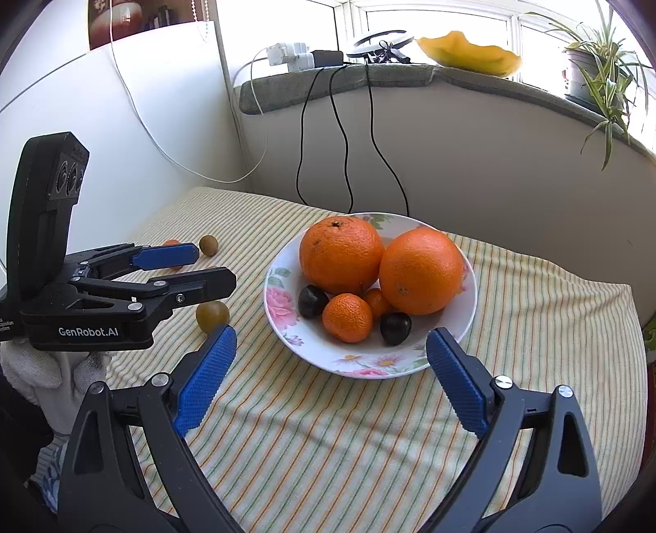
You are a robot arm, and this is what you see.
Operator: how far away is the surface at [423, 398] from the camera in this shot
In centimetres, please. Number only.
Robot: 15.2
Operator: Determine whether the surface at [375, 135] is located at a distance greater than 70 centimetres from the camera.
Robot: No.
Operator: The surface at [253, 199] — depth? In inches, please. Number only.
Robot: 15.4
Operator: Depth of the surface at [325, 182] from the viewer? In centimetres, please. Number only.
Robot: 49.7
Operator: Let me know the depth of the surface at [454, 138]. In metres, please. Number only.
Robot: 0.331
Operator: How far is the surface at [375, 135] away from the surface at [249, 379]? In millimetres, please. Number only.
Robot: 400
